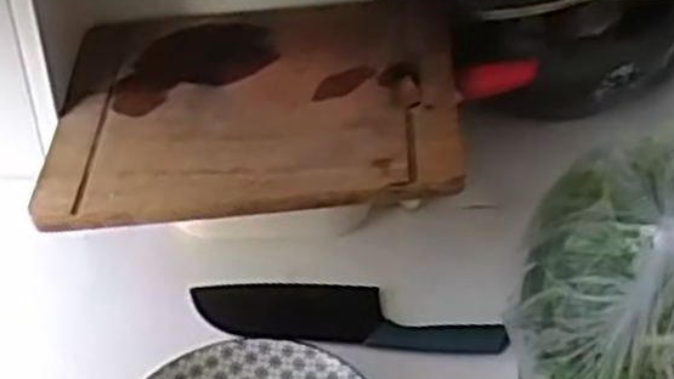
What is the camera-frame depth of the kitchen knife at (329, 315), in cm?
82.4
